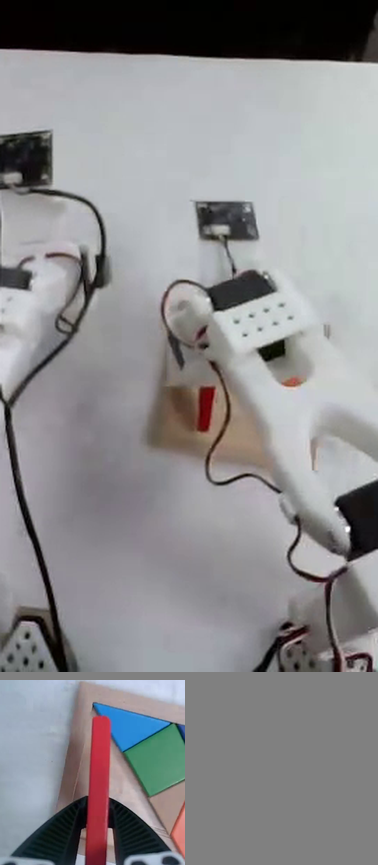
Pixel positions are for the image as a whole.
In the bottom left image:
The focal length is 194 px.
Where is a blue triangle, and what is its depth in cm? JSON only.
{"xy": [130, 724], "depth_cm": 12.0}
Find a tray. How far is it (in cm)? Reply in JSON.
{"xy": [71, 772], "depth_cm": 13.7}
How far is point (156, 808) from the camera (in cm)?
13.9
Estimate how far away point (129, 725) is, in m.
0.120
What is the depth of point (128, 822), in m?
0.100
